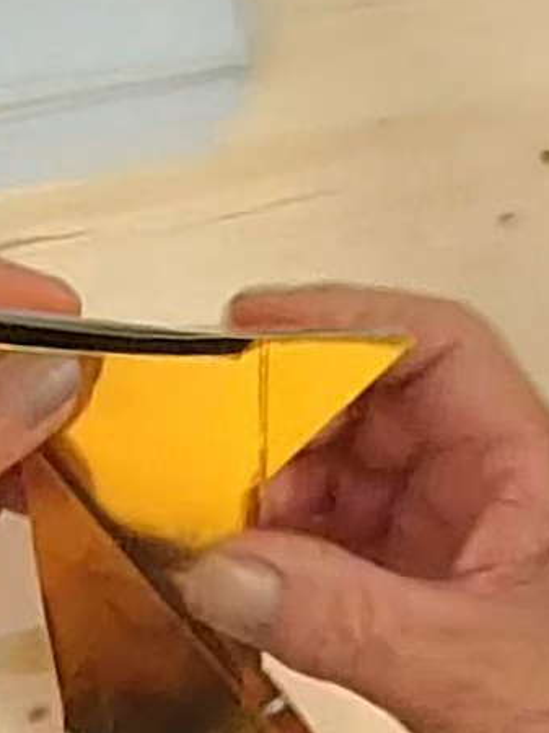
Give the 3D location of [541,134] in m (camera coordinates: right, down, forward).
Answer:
(0.093, -0.081, 0.422)

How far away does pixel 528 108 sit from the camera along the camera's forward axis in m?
0.424

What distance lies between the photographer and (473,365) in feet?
0.739

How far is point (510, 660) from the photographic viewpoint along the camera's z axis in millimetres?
202

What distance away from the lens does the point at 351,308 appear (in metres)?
0.228

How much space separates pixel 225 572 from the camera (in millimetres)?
198

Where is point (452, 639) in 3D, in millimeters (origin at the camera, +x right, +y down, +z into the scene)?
(30, 47, 202)

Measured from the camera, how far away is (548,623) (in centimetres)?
20.6

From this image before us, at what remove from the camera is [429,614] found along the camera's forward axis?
202 millimetres

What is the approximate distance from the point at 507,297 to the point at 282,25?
12.7cm

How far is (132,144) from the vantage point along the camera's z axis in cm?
41.7

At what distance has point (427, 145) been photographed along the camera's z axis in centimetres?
41.9

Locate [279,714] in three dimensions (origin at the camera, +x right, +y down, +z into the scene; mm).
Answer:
(1, 69, 232)
